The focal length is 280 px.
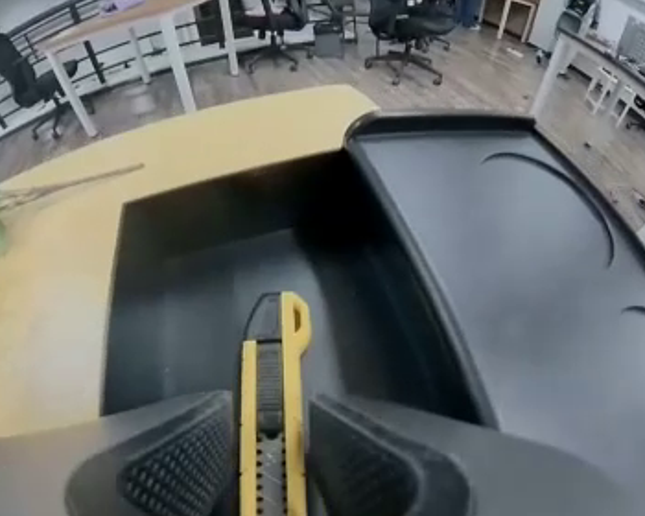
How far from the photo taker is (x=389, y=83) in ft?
6.382

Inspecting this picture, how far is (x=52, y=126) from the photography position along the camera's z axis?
1.685 meters

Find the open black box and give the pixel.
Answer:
[198, 279]

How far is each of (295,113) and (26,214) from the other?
11.90 inches

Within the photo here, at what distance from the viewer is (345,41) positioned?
2.480 meters

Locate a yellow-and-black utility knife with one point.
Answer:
(273, 452)

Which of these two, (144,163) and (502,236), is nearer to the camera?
(502,236)

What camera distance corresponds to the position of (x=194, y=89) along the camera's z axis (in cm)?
186.1

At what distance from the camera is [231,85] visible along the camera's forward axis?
1868mm

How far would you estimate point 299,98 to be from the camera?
310 millimetres

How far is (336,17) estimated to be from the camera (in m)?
2.169

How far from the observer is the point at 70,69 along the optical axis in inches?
56.77

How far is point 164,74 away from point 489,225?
302.6 cm

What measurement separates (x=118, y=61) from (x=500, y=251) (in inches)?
138.86

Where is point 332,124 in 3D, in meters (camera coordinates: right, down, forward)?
(0.014, -0.139, 0.279)

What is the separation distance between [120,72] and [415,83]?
2780mm

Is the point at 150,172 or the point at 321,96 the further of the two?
the point at 321,96

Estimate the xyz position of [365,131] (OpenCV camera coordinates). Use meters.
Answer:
(0.022, -0.061, 0.131)
